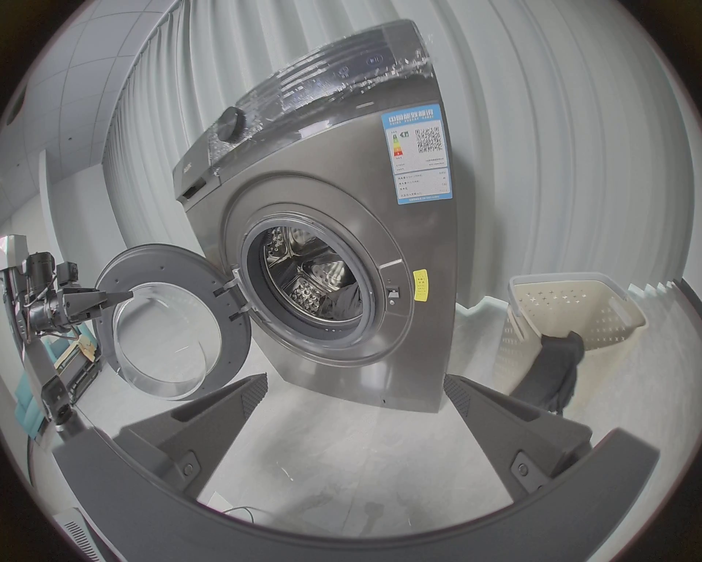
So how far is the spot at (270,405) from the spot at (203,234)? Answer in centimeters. 67.4 cm
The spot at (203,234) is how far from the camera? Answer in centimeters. 40.8 cm
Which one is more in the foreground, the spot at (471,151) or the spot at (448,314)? The spot at (448,314)
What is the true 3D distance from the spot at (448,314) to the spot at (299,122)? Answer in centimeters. 36.7 cm
